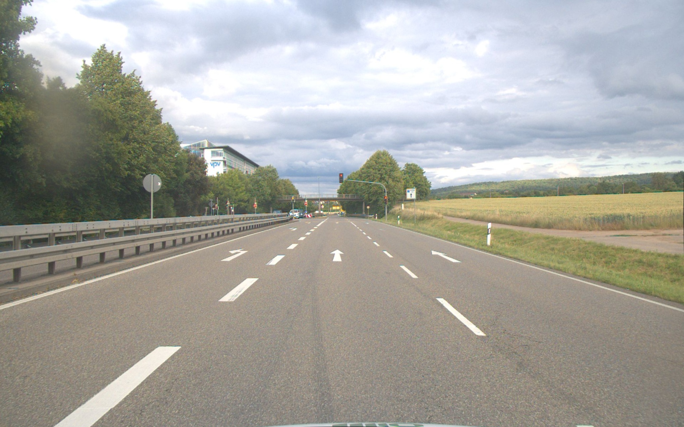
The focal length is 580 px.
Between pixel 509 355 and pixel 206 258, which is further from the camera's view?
pixel 206 258

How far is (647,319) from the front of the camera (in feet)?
26.7

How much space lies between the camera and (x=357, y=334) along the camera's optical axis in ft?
23.2

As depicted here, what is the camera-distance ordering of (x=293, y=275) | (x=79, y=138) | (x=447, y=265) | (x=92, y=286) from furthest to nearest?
(x=79, y=138)
(x=447, y=265)
(x=293, y=275)
(x=92, y=286)

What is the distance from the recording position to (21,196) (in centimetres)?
3686

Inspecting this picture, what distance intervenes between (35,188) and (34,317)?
3303 centimetres

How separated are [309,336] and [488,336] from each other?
2.16 meters

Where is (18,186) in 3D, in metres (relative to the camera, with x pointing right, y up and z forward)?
(-18.26, 1.22, 31.92)

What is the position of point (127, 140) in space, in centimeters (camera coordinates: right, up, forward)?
(-1881, 571, 4911)

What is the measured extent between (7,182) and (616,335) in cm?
3205

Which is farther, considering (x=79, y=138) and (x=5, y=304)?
(x=79, y=138)

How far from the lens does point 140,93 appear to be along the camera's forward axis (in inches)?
1863

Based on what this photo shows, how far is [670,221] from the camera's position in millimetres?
31988

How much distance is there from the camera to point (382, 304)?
30.3ft

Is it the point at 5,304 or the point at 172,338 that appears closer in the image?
the point at 172,338

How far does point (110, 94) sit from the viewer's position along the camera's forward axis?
148 ft

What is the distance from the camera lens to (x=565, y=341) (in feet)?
22.2

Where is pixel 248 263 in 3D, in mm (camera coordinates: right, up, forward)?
(-2752, -1431, 15988)

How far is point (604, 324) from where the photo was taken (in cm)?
775

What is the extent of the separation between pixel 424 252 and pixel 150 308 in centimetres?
1322

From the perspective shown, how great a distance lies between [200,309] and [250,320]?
128 cm

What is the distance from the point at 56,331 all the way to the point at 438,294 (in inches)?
244

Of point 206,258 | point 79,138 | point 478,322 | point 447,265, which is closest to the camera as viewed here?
point 478,322
